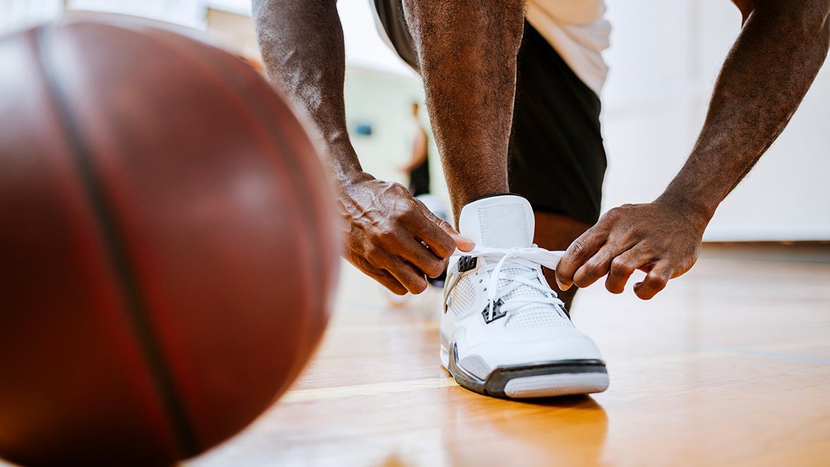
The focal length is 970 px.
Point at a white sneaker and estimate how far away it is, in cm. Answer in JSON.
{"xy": [510, 311], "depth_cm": 83.4}
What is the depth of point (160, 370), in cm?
56.5
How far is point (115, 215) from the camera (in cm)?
54.7
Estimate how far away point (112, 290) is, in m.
0.55
